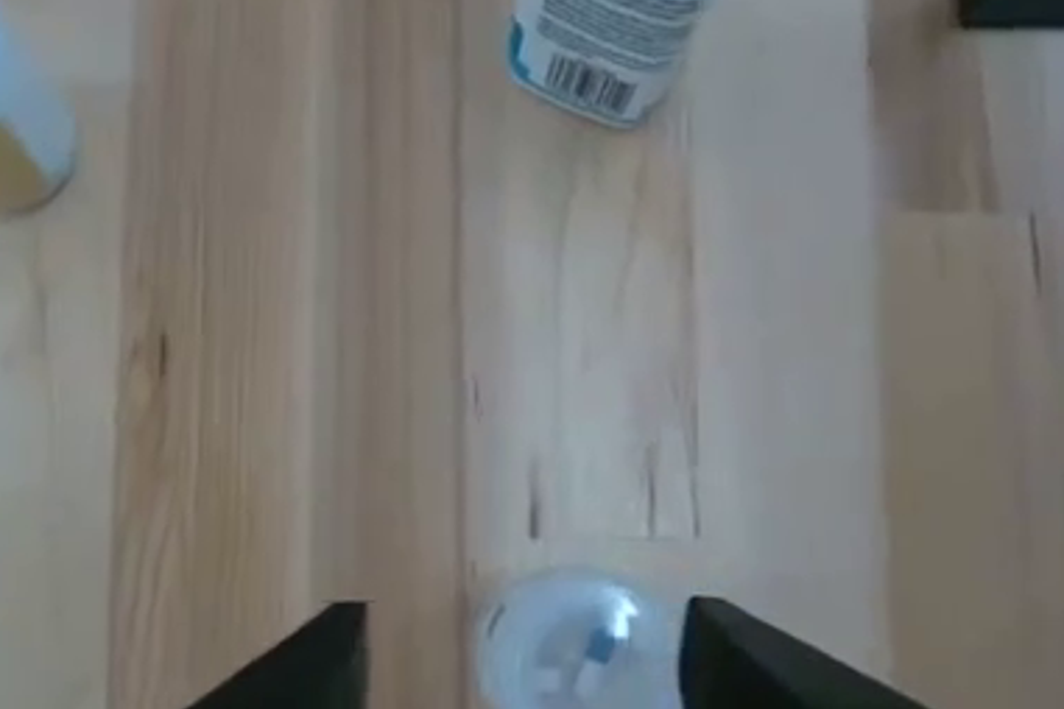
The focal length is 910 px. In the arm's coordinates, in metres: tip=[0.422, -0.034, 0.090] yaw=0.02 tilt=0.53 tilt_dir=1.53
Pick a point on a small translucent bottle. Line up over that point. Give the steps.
Small translucent bottle: pixel (579, 662)
Going straight down, the gripper lands at: (474, 638)
Gap right in the picture ≈ 0.024 m
Gap up in the picture ≈ -0.005 m
Picture right, in the arm's axes = (cos(yaw), sin(yaw)) = (cos(0.02), sin(0.02)) = (1.000, 0.020)
Picture up, in the arm's axes = (-sin(yaw), cos(yaw)) = (-0.020, 1.000)
Move = gap right * picture right + gap up * picture up = 0.024 * (1.000, 0.020) + (-0.005) * (-0.020, 1.000) = (0.024, -0.005) m
Goal = tip + move = (0.422, -0.034) + (0.024, -0.005) = (0.446, -0.039) m
Distance to move = sqrt(0.024^2 + (-0.005)^2) = 0.025 m
Already lined up (within 0.02 m)? 0.025 >= 0.02, so no
